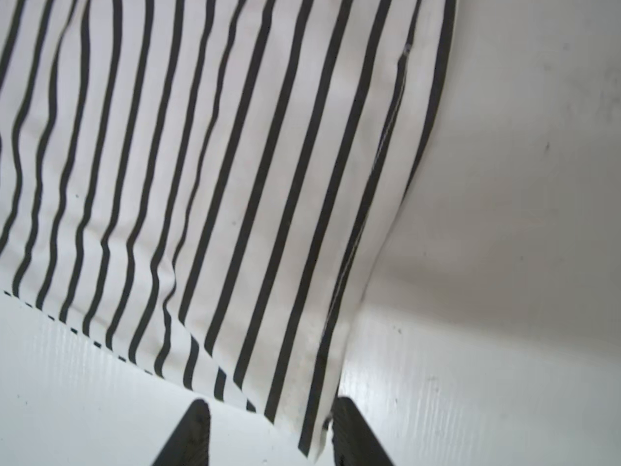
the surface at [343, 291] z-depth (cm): 17.5
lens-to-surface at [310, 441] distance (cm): 18.1
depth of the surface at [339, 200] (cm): 17.3
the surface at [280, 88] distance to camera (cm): 17.2
